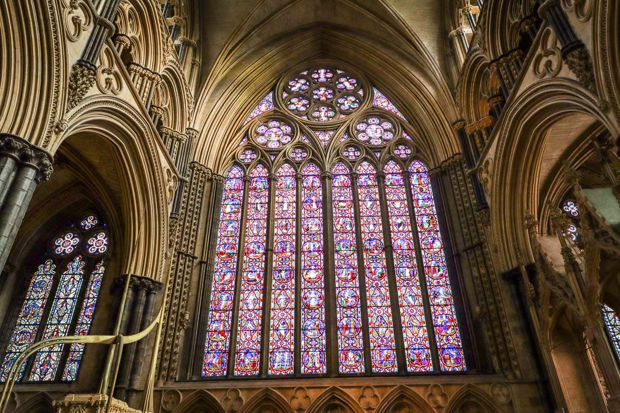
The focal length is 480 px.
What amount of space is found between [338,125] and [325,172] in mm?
2183

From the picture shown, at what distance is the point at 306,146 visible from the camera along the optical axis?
1520 centimetres

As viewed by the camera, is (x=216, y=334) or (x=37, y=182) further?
(x=216, y=334)

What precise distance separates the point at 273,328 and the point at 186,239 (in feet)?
10.2

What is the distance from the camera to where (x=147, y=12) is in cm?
1158

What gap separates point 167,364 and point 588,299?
830 centimetres

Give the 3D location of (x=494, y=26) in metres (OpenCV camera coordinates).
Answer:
(4.28, -4.20, 11.09)

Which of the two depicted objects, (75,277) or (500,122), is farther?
(75,277)

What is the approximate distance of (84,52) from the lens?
8.09 m

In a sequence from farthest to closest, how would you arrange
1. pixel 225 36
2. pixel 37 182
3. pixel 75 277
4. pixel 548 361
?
pixel 225 36, pixel 75 277, pixel 548 361, pixel 37 182

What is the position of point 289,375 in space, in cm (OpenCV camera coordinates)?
(-46, 379, 1070)

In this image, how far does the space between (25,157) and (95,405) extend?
154 inches

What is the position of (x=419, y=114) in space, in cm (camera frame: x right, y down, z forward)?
(345, -291, 1509)

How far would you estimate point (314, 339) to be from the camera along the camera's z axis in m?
11.4

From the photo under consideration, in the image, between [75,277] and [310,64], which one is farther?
[310,64]

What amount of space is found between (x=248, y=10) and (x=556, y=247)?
11667 millimetres

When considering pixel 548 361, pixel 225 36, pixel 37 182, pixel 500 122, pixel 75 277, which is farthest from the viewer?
pixel 225 36

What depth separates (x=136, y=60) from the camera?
11.1m

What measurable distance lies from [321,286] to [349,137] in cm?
542

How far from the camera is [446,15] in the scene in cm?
1520

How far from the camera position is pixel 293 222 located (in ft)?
44.1

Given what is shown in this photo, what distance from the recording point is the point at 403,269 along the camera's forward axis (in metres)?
12.5

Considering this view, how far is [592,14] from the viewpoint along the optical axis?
687 centimetres
